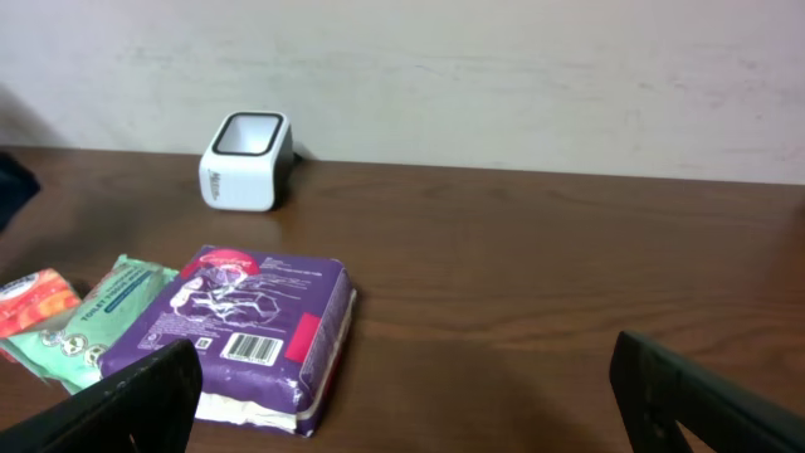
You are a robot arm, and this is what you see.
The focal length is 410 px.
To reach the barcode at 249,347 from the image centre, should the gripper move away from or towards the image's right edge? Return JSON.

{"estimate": "away from"}

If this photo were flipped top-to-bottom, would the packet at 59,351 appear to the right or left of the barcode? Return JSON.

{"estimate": "left"}

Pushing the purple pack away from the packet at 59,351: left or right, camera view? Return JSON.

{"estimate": "right"}

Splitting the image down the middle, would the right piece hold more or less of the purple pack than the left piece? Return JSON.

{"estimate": "less"}

